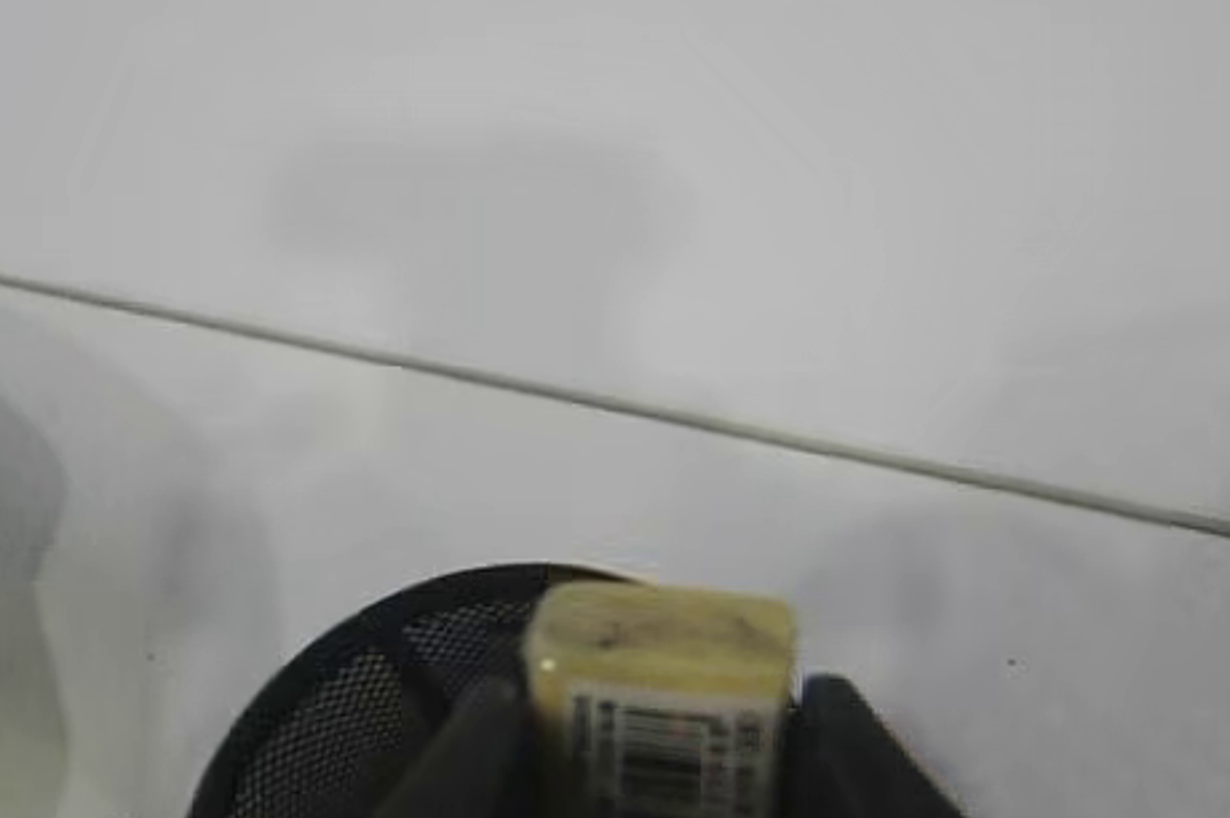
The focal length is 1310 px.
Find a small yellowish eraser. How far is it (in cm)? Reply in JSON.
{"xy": [661, 773], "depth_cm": 10.9}
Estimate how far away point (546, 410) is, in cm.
30.2
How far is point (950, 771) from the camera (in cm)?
26.4
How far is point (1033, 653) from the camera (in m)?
0.27
